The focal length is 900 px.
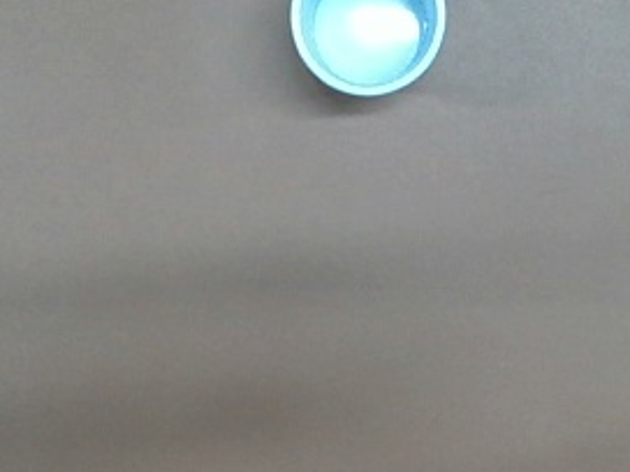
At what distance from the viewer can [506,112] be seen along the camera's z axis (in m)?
0.626

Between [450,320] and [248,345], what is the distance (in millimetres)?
149

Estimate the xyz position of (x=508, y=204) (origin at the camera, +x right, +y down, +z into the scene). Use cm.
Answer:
(13.7, -2.1, 63.3)

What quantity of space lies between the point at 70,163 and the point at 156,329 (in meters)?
0.135

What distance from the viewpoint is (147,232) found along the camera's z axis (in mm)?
655

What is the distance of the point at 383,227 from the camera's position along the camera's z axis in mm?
642

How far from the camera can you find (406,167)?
0.636m

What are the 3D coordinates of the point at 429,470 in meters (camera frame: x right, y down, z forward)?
(0.086, 0.177, 0.661)

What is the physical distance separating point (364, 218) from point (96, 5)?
23.8cm

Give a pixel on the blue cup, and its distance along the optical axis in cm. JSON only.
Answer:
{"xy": [369, 15], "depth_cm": 61.5}

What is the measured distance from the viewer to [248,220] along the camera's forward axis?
648 millimetres

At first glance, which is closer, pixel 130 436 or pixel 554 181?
pixel 554 181

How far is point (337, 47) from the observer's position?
2.030 ft

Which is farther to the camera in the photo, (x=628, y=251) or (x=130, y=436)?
(x=130, y=436)

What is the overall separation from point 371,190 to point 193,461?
24.5cm

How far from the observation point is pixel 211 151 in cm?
64.4

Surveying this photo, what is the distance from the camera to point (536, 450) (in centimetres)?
65.3
